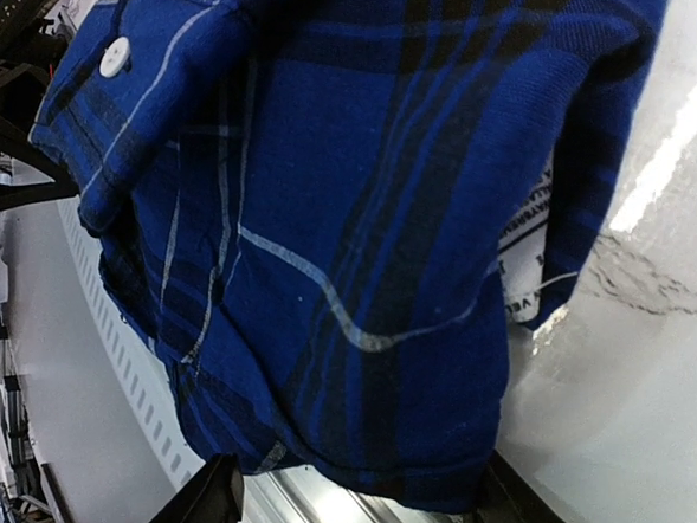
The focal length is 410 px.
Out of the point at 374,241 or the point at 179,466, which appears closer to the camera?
the point at 374,241

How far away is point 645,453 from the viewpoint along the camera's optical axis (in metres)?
0.069

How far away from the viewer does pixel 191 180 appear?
0.110m

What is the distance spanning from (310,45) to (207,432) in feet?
0.339

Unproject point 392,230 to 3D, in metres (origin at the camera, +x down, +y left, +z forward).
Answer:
(-0.005, -0.006, 0.060)

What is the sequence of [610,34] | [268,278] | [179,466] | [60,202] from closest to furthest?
[610,34] → [268,278] → [179,466] → [60,202]

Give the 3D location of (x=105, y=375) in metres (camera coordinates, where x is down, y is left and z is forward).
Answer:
(0.075, 0.161, 0.231)

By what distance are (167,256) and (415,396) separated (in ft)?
0.314

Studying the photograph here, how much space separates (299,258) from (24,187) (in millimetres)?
208

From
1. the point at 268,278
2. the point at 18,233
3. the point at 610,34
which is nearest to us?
the point at 610,34

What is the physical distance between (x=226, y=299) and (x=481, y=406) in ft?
0.223

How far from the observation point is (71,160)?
0.285ft

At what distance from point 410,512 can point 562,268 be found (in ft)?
0.270

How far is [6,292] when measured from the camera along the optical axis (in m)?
0.460

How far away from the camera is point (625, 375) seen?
0.075m

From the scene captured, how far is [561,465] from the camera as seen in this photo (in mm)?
81

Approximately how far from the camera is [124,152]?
0.246ft

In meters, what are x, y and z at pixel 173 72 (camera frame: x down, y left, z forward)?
(-0.039, 0.036, 0.073)

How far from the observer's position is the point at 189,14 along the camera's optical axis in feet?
0.247

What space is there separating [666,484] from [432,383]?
0.221 feet

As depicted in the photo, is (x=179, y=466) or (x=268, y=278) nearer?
(x=268, y=278)

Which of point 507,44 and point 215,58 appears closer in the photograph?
point 507,44

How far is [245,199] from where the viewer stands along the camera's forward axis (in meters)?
0.097
